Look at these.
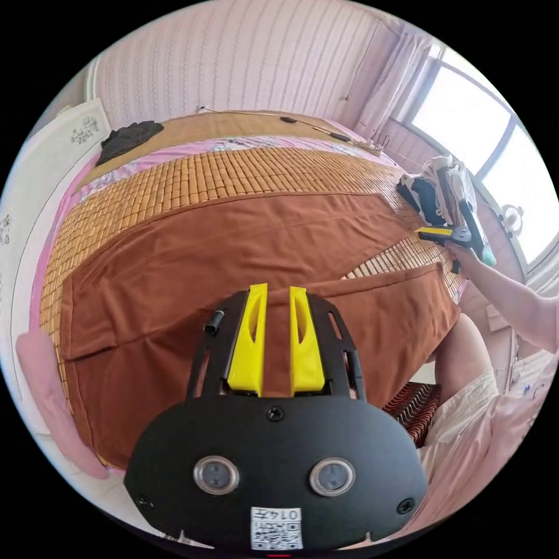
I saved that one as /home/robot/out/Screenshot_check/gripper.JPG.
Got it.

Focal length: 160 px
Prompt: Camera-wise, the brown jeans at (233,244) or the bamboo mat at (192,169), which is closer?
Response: The brown jeans

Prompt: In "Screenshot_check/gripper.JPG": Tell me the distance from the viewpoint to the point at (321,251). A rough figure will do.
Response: 38 centimeters

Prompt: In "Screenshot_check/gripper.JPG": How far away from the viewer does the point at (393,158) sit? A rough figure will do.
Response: 117 centimeters

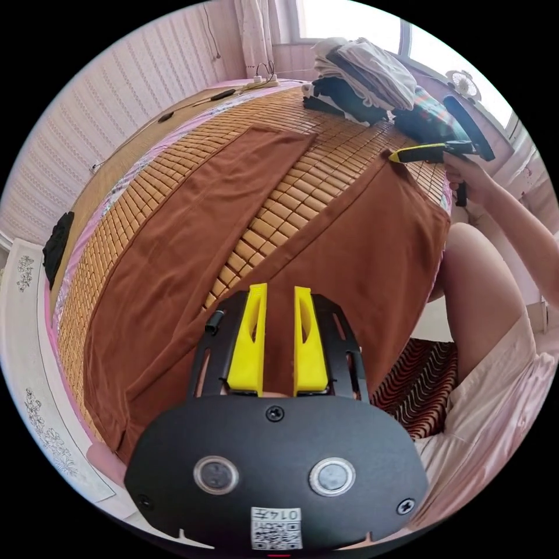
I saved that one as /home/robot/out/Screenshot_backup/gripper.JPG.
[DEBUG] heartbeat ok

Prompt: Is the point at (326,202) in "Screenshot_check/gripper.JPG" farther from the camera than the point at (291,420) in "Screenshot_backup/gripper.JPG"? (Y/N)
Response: Y

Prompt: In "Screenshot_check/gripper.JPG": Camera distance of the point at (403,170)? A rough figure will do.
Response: 100 centimeters

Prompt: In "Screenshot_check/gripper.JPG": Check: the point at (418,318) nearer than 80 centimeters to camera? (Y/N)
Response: Y

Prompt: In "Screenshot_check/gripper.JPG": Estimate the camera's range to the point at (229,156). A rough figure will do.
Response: 52 centimeters

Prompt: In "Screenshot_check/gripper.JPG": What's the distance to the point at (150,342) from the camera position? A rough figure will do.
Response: 20 centimeters

